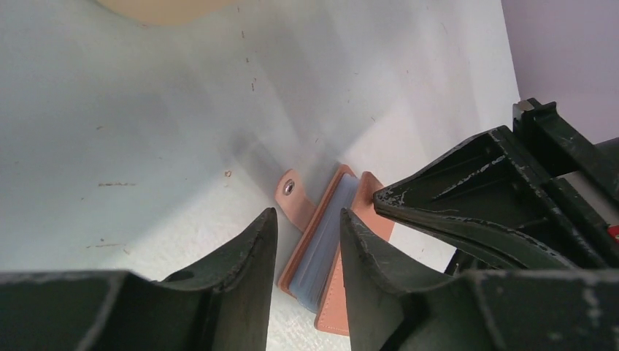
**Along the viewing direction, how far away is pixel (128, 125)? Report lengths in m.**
0.151

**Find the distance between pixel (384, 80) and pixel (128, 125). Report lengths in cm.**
21.4

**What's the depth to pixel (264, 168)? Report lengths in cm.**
20.2

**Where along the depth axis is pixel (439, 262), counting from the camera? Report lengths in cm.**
35.6

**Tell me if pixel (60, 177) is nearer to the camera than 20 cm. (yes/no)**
Yes

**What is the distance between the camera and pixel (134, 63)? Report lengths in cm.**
15.3

